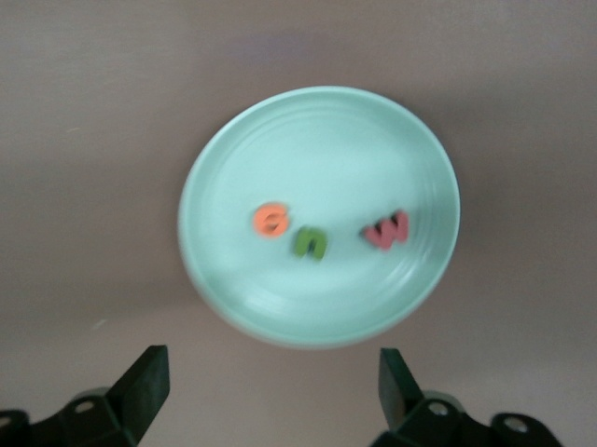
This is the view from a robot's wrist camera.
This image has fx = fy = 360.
(1) Fingertips to the pale green plate near column 317, row 121: how far?
Solution: 15.4cm
